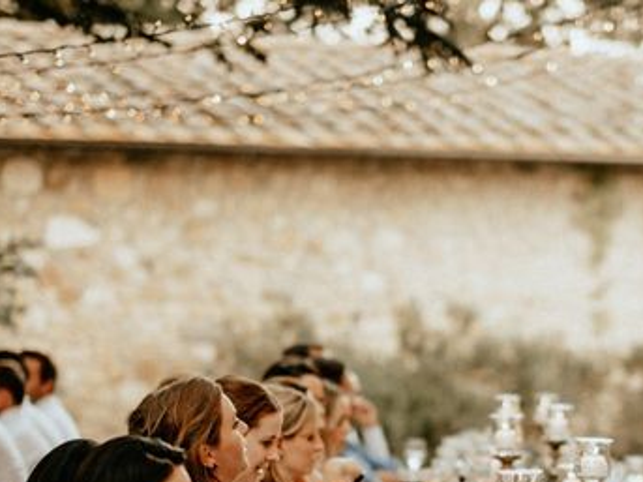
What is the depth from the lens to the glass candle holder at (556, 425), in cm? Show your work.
Edges: (559, 401), (556, 444)
Real size parallel to the image plane ≈ 18.6 cm
Apparent size = sqrt((559 - 556)^2 + (444 - 401)^2) = 43 px
Focal length ≈ 2040 px
Distance from the camera = focal length * real size / apparent size = 2040 * 18.6 / 43 = 882.4 cm
